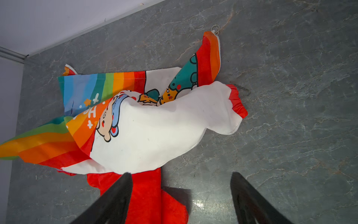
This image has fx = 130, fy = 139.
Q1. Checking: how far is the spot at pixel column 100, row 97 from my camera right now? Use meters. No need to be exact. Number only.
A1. 0.39

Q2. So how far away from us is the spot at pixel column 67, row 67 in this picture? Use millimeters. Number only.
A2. 474

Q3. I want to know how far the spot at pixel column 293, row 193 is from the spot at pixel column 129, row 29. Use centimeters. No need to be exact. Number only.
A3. 56

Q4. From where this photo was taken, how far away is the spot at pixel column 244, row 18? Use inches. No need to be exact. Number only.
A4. 12

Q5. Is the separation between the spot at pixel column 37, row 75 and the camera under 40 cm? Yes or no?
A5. No.

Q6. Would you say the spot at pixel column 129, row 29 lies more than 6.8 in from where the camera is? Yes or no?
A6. Yes.

